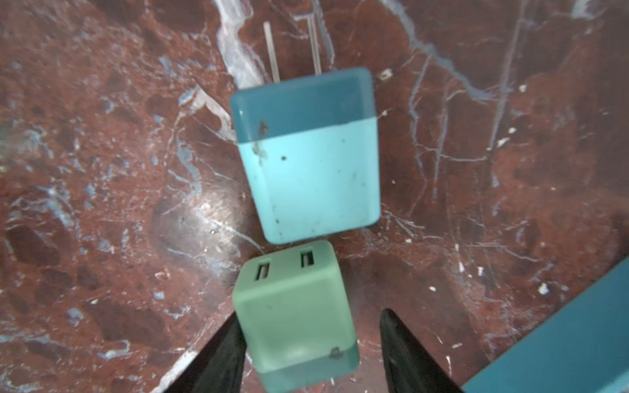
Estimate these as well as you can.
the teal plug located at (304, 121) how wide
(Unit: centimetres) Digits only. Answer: 3.9
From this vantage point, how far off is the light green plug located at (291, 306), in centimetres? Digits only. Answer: 7.7
